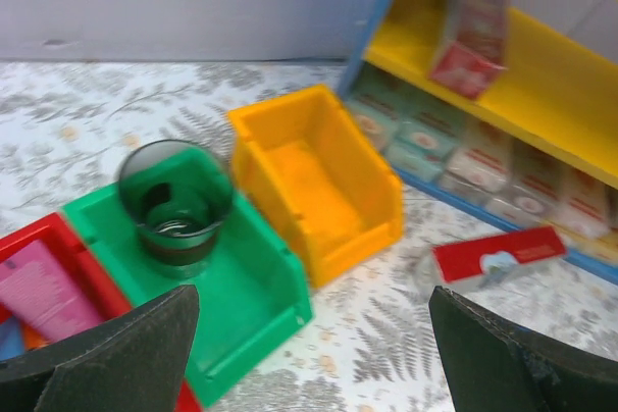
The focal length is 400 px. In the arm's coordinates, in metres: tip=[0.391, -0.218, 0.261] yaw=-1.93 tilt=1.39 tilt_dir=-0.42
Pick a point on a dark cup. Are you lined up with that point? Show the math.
Dark cup: at (175, 188)
Going straight down, the gripper lands at: (231, 392)
Offset right in the image ≈ -0.072 m
Offset up in the image ≈ 0.152 m
Image right, in the arm's axes = (cos(yaw), sin(yaw)) = (cos(-1.93), sin(-1.93)) = (-0.352, -0.936)
Image up, in the arm's axes = (-sin(yaw), cos(yaw)) = (0.936, -0.352)
Move = offset right · image right + offset up · image up = -0.072 · (-0.352, -0.936) + 0.152 · (0.936, -0.352) = (0.168, 0.014) m
Goal = tip + move = (0.391, -0.218) + (0.168, 0.014) = (0.559, -0.204) m
Length of the move = √(0.168² + 0.014²) = 0.169 m
Lined up (within 0.02 m)? 0.169 ≥ 0.02, so no
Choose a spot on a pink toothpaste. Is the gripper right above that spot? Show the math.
Pink toothpaste: at (39, 293)
Going straight down, the gripper lands at: (231, 392)
Offset right in the image ≈ -0.146 m
Offset up in the image ≈ 0.049 m
Image right, in the arm's axes = (cos(yaw), sin(yaw)) = (cos(-1.93), sin(-1.93)) = (-0.352, -0.936)
Image up, in the arm's axes = (-sin(yaw), cos(yaw)) = (0.936, -0.352)
Move = offset right · image right + offset up · image up = -0.146 · (-0.352, -0.936) + 0.049 · (0.936, -0.352) = (0.097, 0.119) m
Goal = tip + move = (0.391, -0.218) + (0.097, 0.119) = (0.488, -0.099) m
Length of the move = √(0.097² + 0.119²) = 0.154 m
Lined up (within 0.02 m)? 0.154 ≥ 0.02, so no
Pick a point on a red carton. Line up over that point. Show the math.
Red carton: at (470, 265)
Going straight down, the gripper lands at: (231, 392)
Offset right in the image ≈ 0.228 m
Offset up in the image ≈ 0.132 m
Image right, in the arm's axes = (cos(yaw), sin(yaw)) = (cos(-1.93), sin(-1.93)) = (-0.352, -0.936)
Image up, in the arm's axes = (-sin(yaw), cos(yaw)) = (0.936, -0.352)
Move = offset right · image right + offset up · image up = 0.228 · (-0.352, -0.936) + 0.132 · (0.936, -0.352) = (0.043, -0.260) m
Goal = tip + move = (0.391, -0.218) + (0.043, -0.260) = (0.434, -0.478) m
Length of the move = √(0.043² + (-0.260)²) = 0.264 m
Lined up before the move (within 0.02 m)? 0.264 ≥ 0.02, so no
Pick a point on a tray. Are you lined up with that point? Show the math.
Tray: at (304, 163)
Going straight down, the gripper lands at: (231, 392)
Offset right in the image ≈ 0.054 m
Offset up in the image ≈ 0.254 m
Image right, in the arm's axes = (cos(yaw), sin(yaw)) = (cos(-1.93), sin(-1.93)) = (-0.352, -0.936)
Image up, in the arm's axes = (-sin(yaw), cos(yaw)) = (0.936, -0.352)
Move = offset right · image right + offset up · image up = 0.054 · (-0.352, -0.936) + 0.254 · (0.936, -0.352) = (0.219, -0.140) m
Goal = tip + move = (0.391, -0.218) + (0.219, -0.140) = (0.610, -0.358) m
Length of the move = √(0.219² + (-0.140)²) = 0.260 m
Lined up (within 0.02 m)? 0.260 ≥ 0.02, so no
